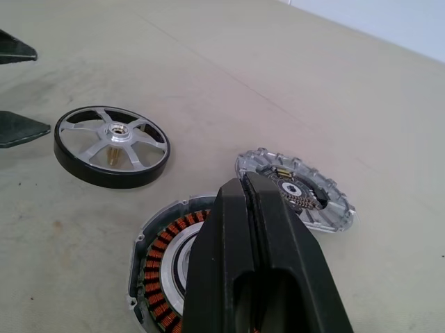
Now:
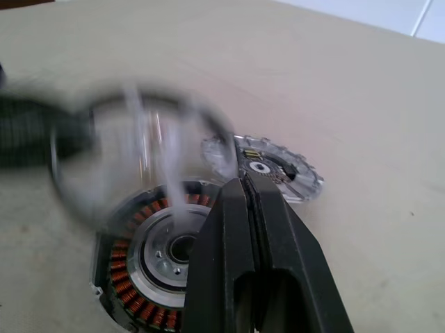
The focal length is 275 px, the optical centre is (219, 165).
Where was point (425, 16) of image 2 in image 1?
out of view
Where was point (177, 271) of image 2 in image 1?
hidden
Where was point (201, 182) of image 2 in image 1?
hidden
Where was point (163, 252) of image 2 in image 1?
hidden
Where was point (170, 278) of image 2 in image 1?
hidden
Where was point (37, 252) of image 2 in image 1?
[73, 255]
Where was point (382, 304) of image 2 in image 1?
out of view
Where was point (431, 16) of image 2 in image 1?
out of view
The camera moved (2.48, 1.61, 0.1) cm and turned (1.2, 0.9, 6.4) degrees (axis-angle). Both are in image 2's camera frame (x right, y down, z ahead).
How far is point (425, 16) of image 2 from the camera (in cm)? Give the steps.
Match in image 1: out of view, so can't triangulate
Depth by eye ≈ 45.1 cm
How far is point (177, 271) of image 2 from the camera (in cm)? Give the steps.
Match in image 1: hidden, so can't triangulate
Depth by eye ≈ 13.3 cm
